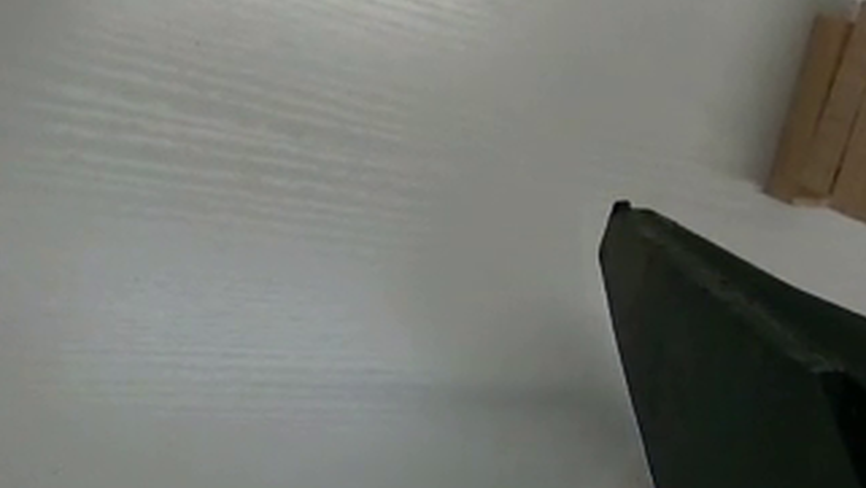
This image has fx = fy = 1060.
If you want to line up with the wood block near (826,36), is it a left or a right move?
Right.
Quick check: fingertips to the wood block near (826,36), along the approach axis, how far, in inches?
Around 7.7 inches.
